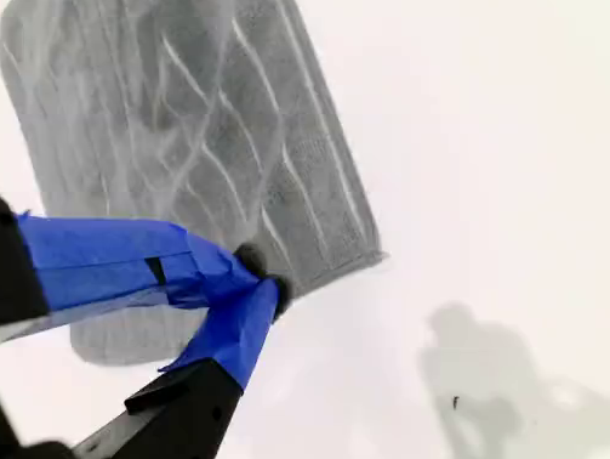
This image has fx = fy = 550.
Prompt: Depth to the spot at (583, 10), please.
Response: about 17.7 centimeters

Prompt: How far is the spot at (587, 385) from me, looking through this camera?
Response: about 17.7 centimeters

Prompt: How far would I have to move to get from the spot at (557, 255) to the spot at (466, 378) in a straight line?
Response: about 5.2 centimeters

